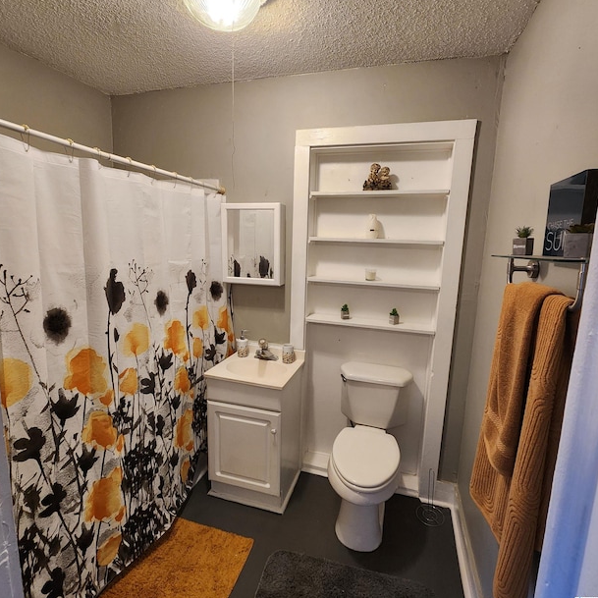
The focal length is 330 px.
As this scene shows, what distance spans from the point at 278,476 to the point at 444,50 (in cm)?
238

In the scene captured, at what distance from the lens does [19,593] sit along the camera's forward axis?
0.57m

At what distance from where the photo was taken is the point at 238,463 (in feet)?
6.34

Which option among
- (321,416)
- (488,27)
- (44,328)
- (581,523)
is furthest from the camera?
(321,416)

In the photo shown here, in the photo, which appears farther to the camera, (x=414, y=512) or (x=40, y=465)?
(x=414, y=512)

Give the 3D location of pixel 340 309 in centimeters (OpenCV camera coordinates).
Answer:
(26, 7, 214)

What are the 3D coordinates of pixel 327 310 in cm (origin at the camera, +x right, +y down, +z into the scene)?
(18, 8, 217)

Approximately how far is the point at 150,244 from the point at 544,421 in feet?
5.18

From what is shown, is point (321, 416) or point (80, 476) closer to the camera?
point (80, 476)

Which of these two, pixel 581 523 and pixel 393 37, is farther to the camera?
pixel 393 37

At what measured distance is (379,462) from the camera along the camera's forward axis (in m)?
1.68

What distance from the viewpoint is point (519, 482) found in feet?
2.66

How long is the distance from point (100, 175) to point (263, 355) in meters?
1.31

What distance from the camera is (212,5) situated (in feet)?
4.05

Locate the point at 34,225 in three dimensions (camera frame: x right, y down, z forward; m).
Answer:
(-0.86, -0.24, 1.07)

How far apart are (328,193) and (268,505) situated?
72.8 inches

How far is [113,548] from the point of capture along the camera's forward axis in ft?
4.84

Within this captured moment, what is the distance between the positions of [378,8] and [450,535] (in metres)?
2.56

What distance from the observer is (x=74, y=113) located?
198 cm

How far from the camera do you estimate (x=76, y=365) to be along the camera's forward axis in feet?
4.09

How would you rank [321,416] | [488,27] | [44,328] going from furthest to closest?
[321,416] → [488,27] → [44,328]

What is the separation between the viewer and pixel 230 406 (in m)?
1.89

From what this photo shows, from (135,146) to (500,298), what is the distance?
2.39 meters
